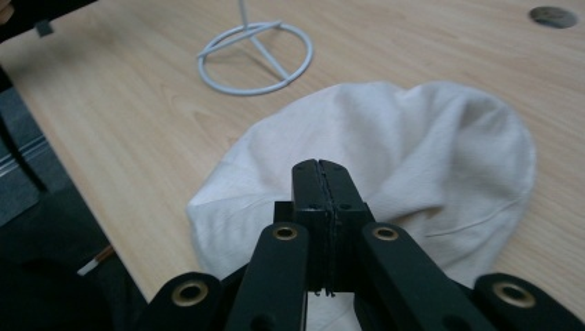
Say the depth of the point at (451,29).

Approximately 36.0 cm.

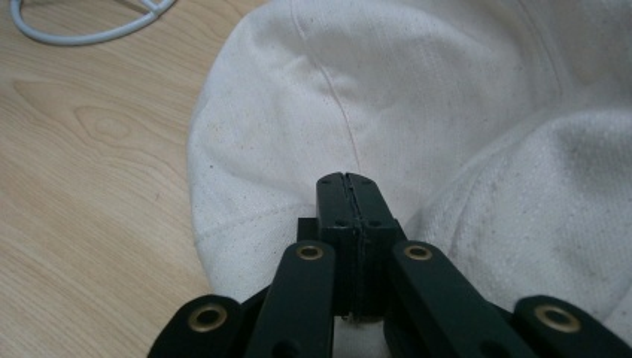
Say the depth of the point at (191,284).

Approximately 14.6 cm.

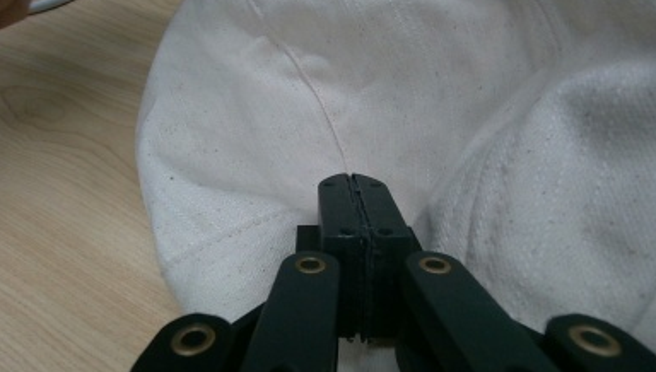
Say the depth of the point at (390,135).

Approximately 14.6 cm.

